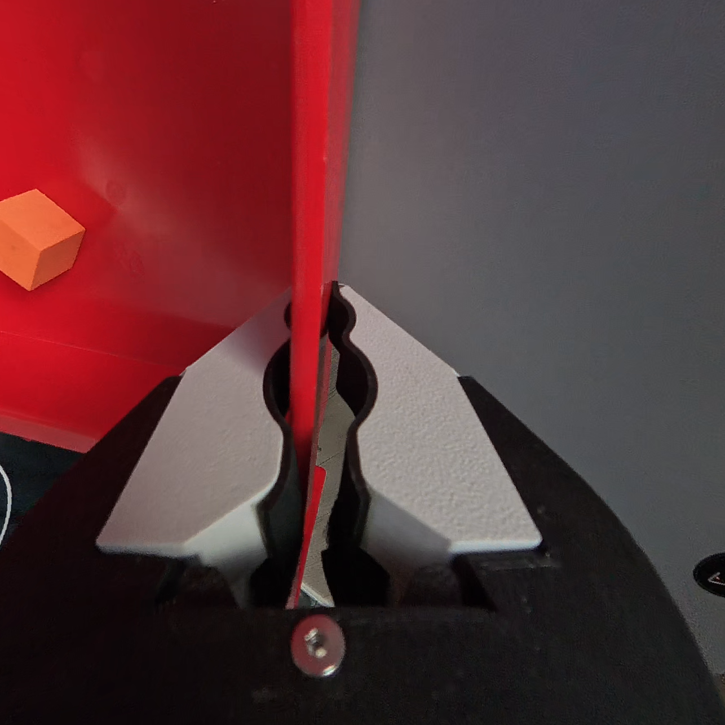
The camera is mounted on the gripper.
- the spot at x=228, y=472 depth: 3.0 in
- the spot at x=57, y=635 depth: 2.1 in
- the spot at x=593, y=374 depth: 7.4 in
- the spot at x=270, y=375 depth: 3.8 in
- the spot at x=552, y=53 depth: 5.1 in
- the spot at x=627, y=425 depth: 7.8 in
